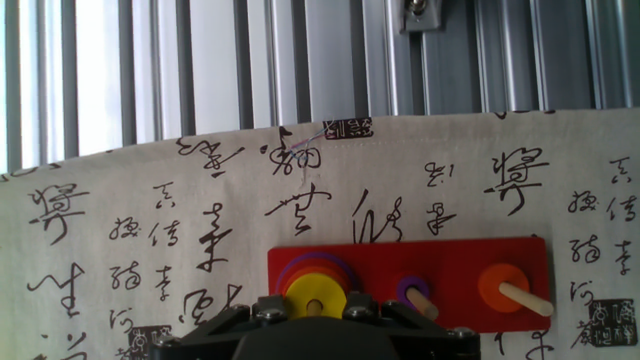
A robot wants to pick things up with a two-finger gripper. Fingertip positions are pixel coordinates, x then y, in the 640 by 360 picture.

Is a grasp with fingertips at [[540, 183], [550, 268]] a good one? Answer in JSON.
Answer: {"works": false, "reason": "misses"}

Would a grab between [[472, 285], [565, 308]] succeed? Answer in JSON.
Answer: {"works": true}

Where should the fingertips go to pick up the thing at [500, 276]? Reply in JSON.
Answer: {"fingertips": [[514, 253], [525, 341]]}

